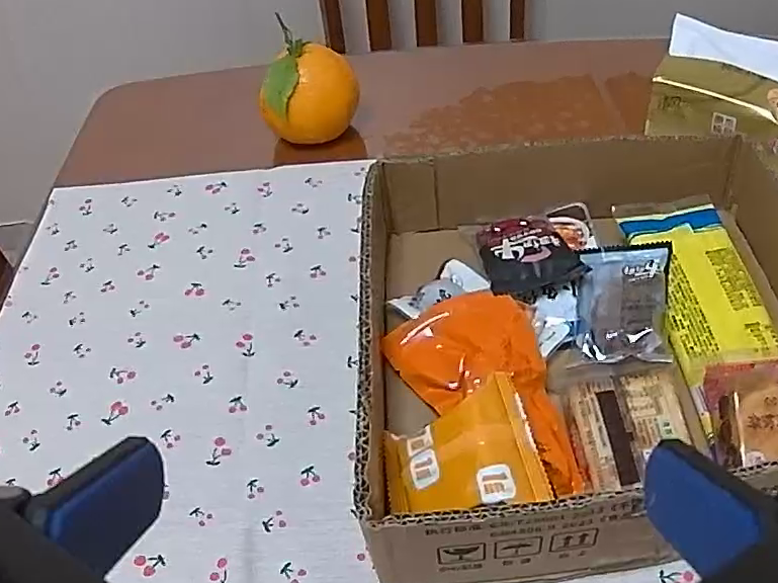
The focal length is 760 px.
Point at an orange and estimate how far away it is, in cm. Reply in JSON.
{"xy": [309, 91], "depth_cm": 55.7}
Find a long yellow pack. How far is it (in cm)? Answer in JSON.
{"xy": [718, 315], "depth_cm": 39.5}
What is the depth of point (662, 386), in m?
0.362
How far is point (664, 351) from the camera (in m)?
0.376
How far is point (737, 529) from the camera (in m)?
0.099
